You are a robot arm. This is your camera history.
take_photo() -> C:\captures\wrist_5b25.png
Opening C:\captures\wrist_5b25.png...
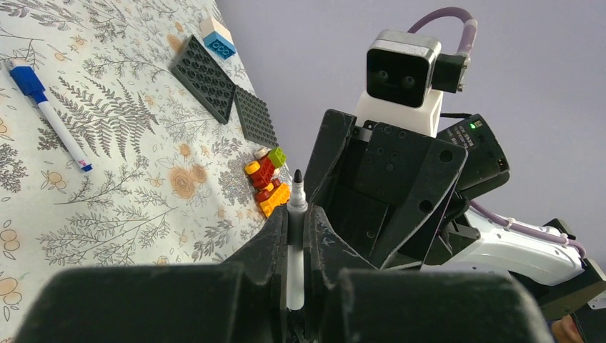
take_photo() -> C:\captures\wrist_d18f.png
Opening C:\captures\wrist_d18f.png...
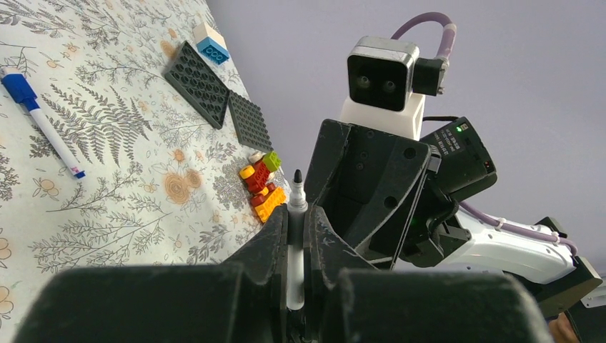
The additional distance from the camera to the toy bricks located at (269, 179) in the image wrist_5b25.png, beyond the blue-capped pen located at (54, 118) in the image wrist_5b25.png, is 296 mm.
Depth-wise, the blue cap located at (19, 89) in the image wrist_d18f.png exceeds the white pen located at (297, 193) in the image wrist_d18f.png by 143 mm.
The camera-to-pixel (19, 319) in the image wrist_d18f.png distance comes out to 219 mm.
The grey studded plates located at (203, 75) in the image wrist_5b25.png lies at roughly 543 mm from the camera.
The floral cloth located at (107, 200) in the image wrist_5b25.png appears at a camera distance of 306 mm.
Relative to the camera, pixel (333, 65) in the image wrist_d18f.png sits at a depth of 739 mm.
